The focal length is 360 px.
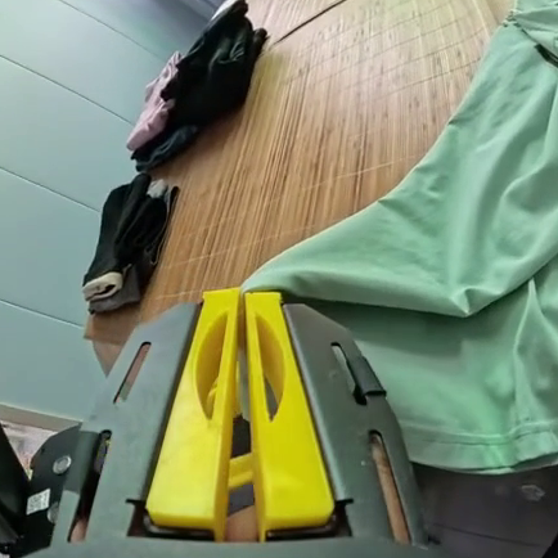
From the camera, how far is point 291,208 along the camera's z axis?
66.1cm

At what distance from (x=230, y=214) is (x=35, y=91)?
6.956ft

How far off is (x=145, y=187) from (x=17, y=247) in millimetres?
1354

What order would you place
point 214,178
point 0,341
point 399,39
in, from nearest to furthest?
point 399,39, point 214,178, point 0,341

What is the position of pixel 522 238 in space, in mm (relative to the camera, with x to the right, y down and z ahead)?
(247, -45, 319)

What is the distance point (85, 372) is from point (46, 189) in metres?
1.206

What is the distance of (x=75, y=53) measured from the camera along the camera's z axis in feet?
6.717

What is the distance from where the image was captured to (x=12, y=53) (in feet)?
5.643

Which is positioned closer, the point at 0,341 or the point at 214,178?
the point at 214,178

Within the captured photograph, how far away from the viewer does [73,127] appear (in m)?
2.068

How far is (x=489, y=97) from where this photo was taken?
1.428 ft

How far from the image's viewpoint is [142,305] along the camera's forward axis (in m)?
0.986

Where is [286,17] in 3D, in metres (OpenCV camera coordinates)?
(0.043, -0.900, 1.065)

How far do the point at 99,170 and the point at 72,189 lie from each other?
24.4cm

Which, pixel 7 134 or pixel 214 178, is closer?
pixel 214 178

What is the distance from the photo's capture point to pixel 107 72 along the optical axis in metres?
2.234

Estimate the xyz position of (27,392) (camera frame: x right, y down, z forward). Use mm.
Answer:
(-1513, 667, 1756)

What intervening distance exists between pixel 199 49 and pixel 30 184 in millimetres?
1605

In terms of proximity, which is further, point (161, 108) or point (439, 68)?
point (161, 108)

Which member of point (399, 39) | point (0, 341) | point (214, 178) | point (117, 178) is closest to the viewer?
point (399, 39)

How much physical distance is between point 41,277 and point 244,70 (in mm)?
1744

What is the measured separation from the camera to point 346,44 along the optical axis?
2.444 feet

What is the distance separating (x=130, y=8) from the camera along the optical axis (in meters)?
2.338
